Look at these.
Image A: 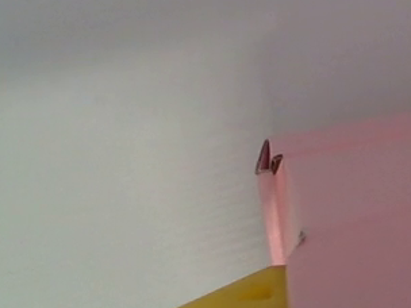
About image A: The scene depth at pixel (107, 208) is 23 centimeters.
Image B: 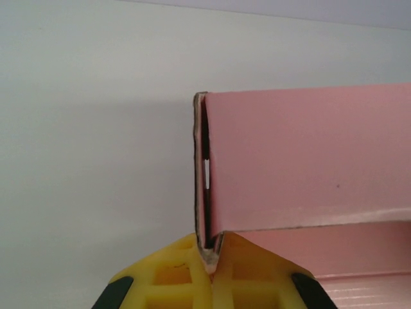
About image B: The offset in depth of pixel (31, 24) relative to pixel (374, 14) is -18 centimeters.
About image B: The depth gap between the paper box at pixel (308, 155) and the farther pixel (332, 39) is 42 centimeters.
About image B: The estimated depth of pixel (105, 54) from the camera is 34 centimeters.
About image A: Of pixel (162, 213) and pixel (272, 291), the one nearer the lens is pixel (272, 291).
